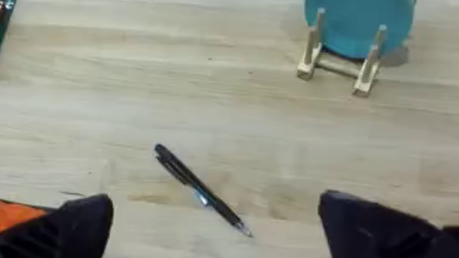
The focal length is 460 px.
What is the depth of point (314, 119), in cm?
51.2
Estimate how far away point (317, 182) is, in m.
0.482
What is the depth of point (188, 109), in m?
0.533
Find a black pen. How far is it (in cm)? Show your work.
Pixel: (173, 164)
Edge pixels: (155, 147), (247, 236)
Span in the image = √((247 − 155)² + (236 − 147)²) = 128 px
Actual span ≈ 14.0 cm
Distance from the camera = focal length × actual span ÷ span in the image = 460 × 14.0 ÷ 128 = 50.3 cm
